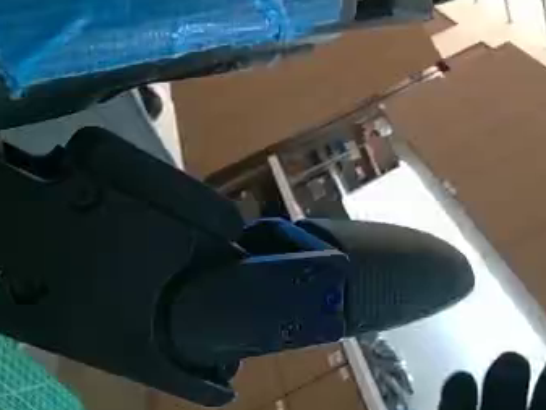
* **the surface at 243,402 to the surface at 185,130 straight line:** 2.15 metres.
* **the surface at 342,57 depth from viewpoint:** 4.22 metres.
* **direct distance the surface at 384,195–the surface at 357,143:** 0.61 metres.
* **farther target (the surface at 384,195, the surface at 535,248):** The surface at 384,195.
